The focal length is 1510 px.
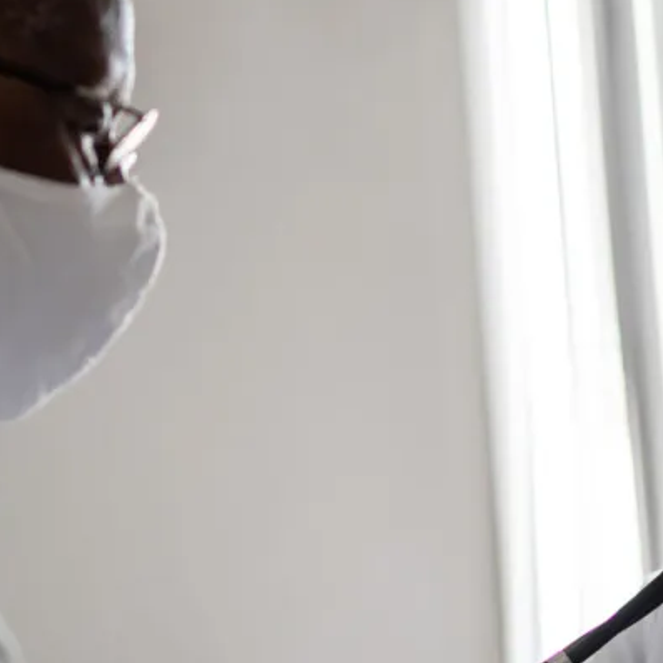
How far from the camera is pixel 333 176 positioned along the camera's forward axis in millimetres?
2067

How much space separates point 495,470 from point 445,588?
0.56ft

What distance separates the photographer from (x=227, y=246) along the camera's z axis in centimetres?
202

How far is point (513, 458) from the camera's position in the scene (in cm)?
202

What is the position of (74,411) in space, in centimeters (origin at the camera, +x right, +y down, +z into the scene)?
(-33, 10, 194)

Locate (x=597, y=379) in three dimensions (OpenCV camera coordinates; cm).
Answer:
(36, 7, 206)

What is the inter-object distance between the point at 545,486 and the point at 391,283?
34cm

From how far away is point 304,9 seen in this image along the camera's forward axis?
2.08m

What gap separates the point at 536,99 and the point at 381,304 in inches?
14.3

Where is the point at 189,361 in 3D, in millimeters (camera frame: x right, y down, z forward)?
(-186, 39, 1985)

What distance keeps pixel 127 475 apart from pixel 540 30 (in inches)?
33.1

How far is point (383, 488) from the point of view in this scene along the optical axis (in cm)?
203

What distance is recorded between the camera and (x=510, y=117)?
207 centimetres

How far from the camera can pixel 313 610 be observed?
1.98 m

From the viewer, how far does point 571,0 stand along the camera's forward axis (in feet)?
6.97

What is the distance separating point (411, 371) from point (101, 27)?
1.25 metres

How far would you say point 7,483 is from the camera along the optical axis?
1915 millimetres

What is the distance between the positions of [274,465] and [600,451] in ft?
1.45
